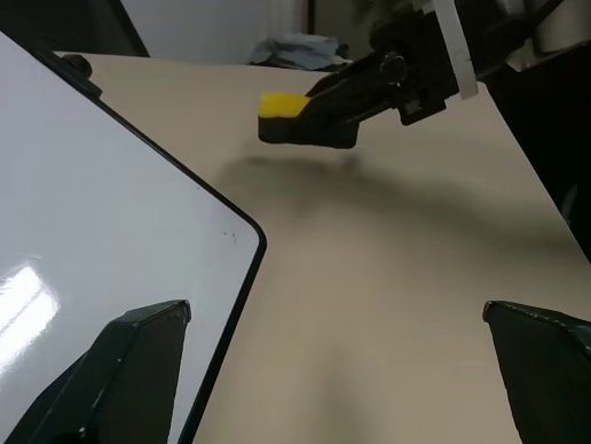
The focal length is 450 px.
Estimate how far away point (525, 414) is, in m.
0.086
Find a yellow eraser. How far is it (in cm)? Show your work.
Location: (282, 107)
Edge pixels: (259, 104), (305, 104)
Span in the image = 305 − 259 = 46 px
Actual span ≈ 3.2 cm
Depth = focal length × actual span / span in the image = 450 × 3.2 / 46 = 31.3 cm
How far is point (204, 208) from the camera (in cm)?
20.7
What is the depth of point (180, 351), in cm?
10.0
